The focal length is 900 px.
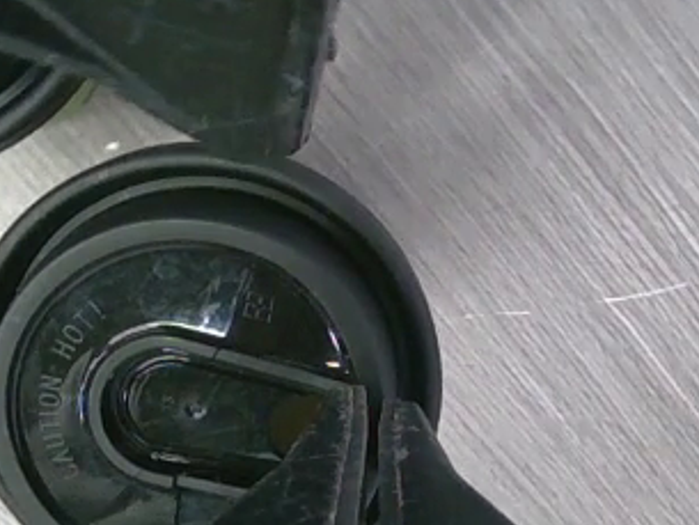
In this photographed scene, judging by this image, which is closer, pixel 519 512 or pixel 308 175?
pixel 308 175

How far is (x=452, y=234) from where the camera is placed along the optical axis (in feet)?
0.886

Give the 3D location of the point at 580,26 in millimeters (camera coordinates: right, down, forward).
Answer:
(69, -70, 268)

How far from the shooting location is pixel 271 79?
0.106 metres

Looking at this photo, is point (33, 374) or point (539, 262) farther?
point (539, 262)

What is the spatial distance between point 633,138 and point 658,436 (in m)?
0.096

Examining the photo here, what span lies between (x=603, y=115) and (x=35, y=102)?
0.177m

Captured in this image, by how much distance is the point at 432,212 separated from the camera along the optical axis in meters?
0.269

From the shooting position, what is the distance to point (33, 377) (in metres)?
0.153

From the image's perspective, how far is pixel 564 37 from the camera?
0.268 metres

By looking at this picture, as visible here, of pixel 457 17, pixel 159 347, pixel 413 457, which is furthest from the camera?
pixel 457 17

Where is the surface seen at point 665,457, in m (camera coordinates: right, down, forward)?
(0.103, 0.063, 0.284)

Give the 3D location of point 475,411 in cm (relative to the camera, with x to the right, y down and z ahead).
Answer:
(3.9, 4.6, 27.6)

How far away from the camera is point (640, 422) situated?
0.282 metres

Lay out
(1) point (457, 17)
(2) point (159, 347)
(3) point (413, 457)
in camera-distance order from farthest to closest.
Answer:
(1) point (457, 17) > (2) point (159, 347) > (3) point (413, 457)

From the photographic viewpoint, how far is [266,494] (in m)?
0.098

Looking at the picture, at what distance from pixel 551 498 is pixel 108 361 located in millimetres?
179

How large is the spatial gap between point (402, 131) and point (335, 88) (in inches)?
0.90

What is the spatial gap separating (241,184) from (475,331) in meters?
0.134

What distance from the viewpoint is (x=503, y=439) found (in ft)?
0.912

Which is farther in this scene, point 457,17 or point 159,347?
point 457,17

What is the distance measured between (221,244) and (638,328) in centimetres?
17.4

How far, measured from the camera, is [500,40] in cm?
26.6
